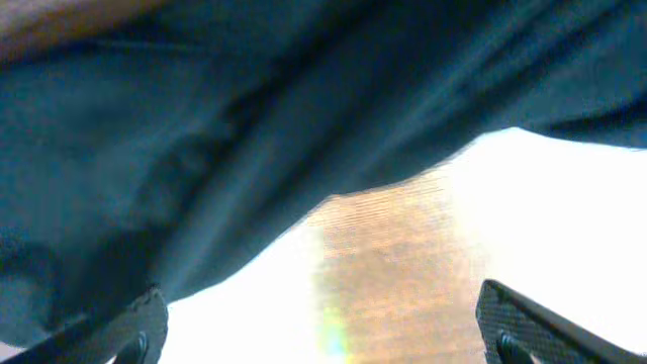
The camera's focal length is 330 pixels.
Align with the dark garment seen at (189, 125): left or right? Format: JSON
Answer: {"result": "left"}
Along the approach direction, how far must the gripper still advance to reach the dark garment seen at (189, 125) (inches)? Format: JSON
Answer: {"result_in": 1.6}
